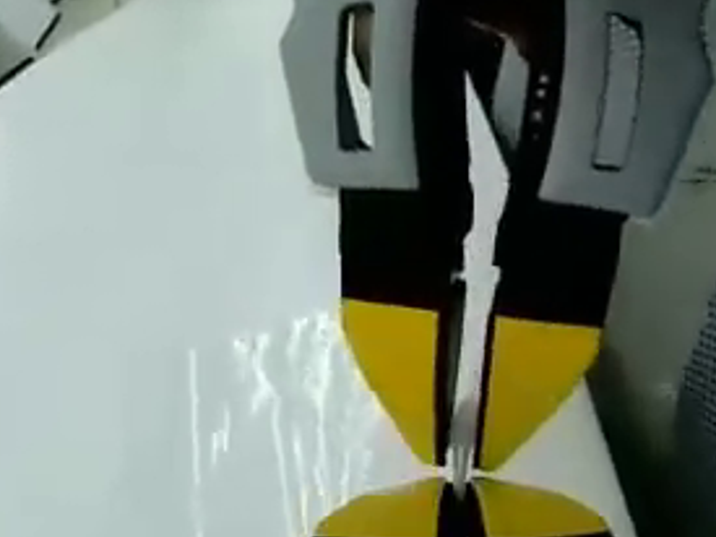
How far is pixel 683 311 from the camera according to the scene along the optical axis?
215 mm

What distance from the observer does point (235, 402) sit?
10.53 inches

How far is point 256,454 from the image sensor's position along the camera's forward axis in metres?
0.248

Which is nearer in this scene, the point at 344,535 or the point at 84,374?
the point at 344,535

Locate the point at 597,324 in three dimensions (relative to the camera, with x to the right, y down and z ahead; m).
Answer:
(0.046, 0.011, 0.099)

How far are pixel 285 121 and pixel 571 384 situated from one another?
312mm

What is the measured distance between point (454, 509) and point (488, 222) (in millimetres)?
187

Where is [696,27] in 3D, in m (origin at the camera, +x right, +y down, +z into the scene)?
(0.055, -0.040, 0.073)

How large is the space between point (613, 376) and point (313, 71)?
0.189 meters

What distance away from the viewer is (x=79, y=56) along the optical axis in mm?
668

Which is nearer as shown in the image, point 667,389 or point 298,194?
point 667,389

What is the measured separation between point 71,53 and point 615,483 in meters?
0.830

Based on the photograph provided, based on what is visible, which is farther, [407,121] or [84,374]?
[84,374]

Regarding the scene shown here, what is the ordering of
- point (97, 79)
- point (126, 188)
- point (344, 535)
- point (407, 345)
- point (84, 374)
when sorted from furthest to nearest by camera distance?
point (97, 79) → point (126, 188) → point (84, 374) → point (407, 345) → point (344, 535)

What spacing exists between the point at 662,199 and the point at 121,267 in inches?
13.84

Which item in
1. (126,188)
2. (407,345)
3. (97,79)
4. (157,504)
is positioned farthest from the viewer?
(97,79)

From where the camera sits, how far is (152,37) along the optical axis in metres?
0.577

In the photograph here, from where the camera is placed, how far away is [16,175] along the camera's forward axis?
0.533 metres

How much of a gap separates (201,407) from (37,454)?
0.143 m

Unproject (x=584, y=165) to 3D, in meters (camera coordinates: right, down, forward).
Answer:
(0.039, -0.018, 0.089)

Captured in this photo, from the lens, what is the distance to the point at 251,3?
20.47 inches

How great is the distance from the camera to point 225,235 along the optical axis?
0.334 meters

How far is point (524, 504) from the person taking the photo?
91 millimetres
